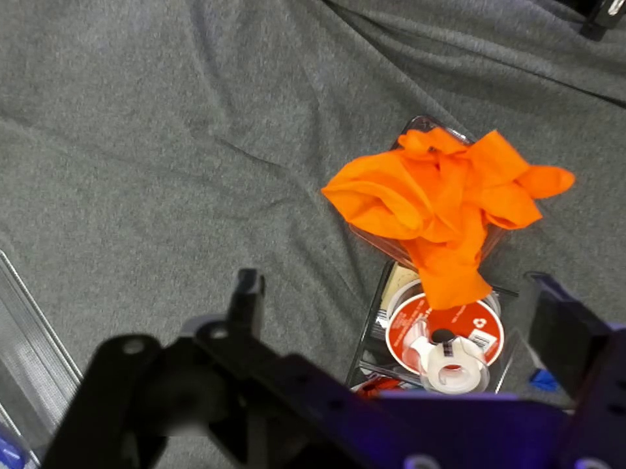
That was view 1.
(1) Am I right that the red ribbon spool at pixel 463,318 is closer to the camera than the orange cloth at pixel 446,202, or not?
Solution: no
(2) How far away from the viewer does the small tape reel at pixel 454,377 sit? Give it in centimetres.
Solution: 43.2
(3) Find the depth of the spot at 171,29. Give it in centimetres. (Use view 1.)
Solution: 45.6
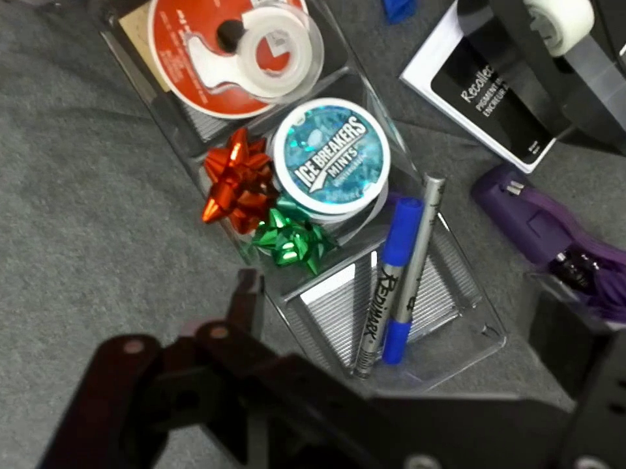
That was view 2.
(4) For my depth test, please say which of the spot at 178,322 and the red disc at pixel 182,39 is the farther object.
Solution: spot at 178,322
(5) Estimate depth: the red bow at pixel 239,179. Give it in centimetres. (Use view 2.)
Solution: 29.1
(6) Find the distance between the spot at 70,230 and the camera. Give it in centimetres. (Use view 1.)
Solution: 51.9
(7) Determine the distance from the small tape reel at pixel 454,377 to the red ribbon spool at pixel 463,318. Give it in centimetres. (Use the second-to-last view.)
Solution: 5.6
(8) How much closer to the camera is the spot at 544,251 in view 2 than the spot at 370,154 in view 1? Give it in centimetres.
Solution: 9.6
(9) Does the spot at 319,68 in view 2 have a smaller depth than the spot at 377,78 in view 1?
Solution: yes
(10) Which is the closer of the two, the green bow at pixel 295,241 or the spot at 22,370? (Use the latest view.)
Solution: green bow at pixel 295,241
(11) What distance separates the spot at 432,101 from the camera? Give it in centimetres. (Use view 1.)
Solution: 43.7
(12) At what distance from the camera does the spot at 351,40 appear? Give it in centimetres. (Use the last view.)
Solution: 35.7
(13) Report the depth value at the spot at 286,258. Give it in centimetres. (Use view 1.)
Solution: 48.7
